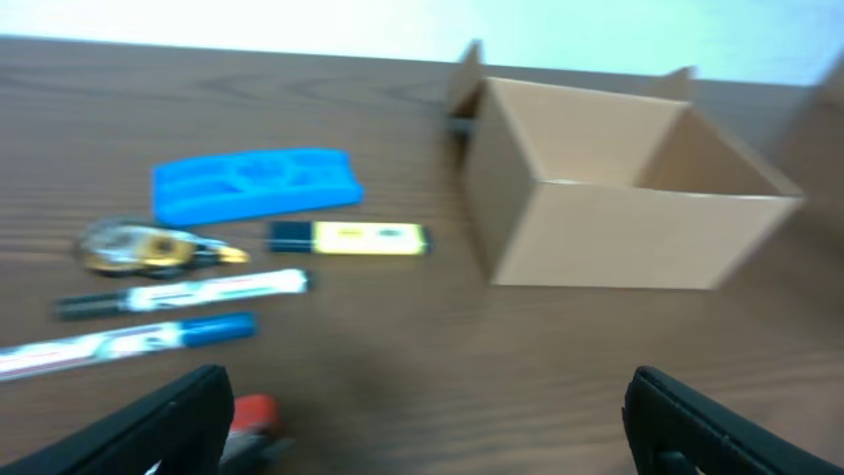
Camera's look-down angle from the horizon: 43 degrees
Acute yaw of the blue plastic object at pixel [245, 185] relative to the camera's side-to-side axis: 24 degrees
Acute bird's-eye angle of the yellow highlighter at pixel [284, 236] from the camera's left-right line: 9 degrees
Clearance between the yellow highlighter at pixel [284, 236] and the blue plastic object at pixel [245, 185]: 1 inch
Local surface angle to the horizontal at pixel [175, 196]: 9 degrees
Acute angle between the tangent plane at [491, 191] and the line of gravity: 2 degrees
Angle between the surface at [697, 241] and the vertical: 6 degrees
